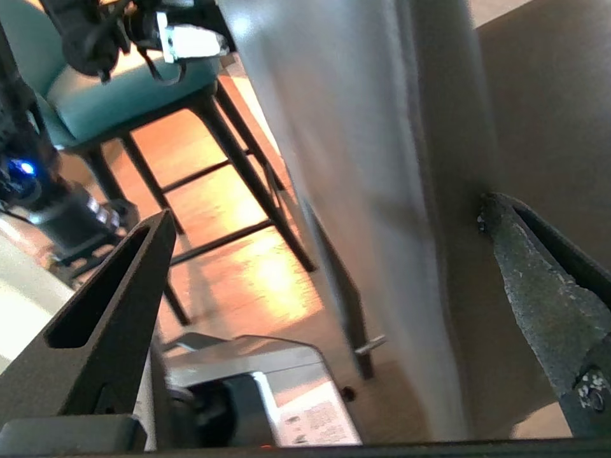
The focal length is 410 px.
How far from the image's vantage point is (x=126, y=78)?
68.0 cm

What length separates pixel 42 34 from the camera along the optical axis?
803 millimetres

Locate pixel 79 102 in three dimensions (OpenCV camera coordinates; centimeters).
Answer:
(-38.7, -21.7, 68.7)

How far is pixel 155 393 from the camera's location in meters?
0.42

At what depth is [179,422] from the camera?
470 millimetres

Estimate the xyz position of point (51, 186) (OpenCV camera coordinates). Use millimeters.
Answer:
(-340, -58, 536)

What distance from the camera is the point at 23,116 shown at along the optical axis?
0.50 metres

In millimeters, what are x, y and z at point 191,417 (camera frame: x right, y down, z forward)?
(-149, 246, 526)

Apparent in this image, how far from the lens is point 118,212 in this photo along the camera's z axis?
0.63 meters

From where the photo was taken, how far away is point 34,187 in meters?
0.52

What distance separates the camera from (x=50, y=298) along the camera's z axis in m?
0.33

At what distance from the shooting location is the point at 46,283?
335mm
